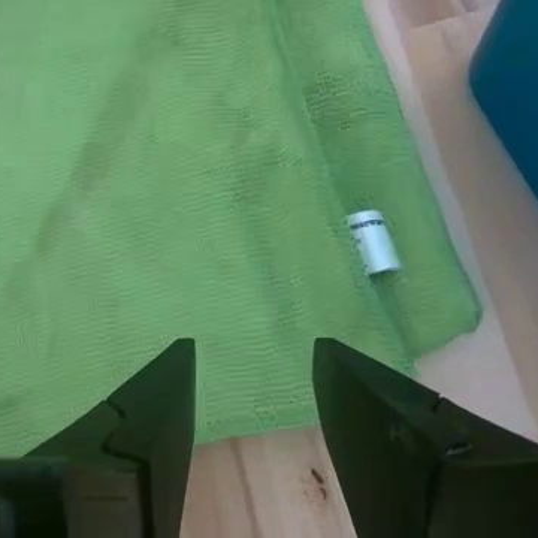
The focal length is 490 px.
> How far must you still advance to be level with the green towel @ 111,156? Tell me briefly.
9.2 cm from the fingertips.
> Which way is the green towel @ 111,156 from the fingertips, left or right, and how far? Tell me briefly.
4.7 cm to the left, more or less.
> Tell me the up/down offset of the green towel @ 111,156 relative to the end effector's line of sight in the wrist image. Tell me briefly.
3.2 cm up in the wrist view.
